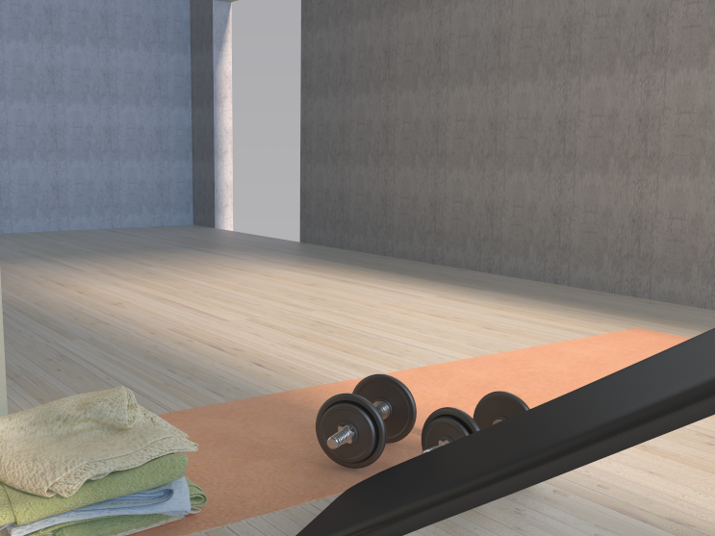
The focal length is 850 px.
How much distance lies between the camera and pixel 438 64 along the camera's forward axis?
5.44 metres

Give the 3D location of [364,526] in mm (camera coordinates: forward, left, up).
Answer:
(1210, -10, -369)

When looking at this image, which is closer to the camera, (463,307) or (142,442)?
(142,442)

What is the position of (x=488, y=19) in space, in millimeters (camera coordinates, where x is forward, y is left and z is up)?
(5082, -762, 1451)

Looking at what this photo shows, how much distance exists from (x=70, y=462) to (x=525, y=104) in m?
3.92

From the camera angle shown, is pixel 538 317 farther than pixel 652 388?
Yes

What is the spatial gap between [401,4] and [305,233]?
1.95 metres

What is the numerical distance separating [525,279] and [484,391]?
8.02 ft

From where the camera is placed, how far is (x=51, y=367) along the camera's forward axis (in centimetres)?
281

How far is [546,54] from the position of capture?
4768mm

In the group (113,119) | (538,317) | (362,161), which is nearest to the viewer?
(538,317)

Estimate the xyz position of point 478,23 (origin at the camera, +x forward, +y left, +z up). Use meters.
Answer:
(5.15, -0.72, 1.45)

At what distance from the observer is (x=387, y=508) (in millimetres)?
1217

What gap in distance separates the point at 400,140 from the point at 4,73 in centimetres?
360

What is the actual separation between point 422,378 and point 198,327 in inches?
44.8

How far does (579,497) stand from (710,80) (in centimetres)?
282

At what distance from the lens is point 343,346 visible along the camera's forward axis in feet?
10.5

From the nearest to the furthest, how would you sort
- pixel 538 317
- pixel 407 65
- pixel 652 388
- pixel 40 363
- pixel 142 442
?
pixel 652 388 < pixel 142 442 < pixel 40 363 < pixel 538 317 < pixel 407 65

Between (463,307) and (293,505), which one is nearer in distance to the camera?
(293,505)

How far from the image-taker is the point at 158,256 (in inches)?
228

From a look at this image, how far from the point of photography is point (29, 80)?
284 inches

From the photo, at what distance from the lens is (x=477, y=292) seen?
4506 millimetres

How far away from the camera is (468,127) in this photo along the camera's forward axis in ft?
17.3
